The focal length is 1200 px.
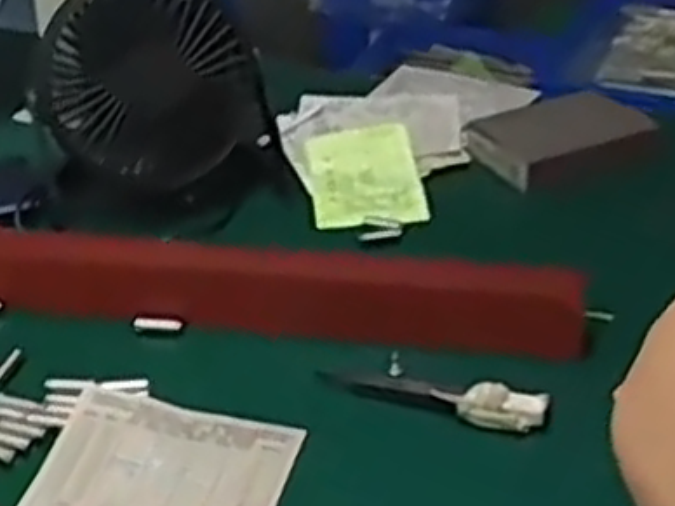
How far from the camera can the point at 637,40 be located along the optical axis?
155.4cm

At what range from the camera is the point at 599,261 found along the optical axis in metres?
0.719

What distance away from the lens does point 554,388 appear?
548mm

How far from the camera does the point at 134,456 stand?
1.754ft

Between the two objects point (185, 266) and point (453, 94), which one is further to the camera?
point (453, 94)

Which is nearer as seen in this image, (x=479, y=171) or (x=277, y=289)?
(x=277, y=289)

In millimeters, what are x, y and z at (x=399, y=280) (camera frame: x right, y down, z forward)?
(30, 13, 583)

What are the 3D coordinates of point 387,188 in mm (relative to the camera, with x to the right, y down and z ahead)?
(30, -39, 724)

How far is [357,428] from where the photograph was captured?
55.3 cm

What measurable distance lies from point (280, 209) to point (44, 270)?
6.23 inches

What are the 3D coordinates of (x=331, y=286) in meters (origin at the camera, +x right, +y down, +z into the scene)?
(-0.003, 0.016, 0.594)

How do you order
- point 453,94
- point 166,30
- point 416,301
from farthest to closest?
1. point 453,94
2. point 166,30
3. point 416,301

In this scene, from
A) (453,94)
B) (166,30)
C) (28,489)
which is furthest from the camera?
(453,94)

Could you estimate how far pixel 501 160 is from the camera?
0.724m

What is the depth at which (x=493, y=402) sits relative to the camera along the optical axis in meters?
0.542

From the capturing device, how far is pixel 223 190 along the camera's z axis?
73.6cm

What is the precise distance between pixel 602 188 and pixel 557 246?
42mm

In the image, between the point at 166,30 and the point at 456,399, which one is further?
the point at 166,30

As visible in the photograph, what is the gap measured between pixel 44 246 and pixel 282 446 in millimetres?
189

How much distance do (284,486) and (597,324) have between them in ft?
0.602

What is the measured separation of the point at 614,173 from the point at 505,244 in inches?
3.00

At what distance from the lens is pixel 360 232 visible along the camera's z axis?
698mm

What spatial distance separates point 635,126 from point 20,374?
0.387m
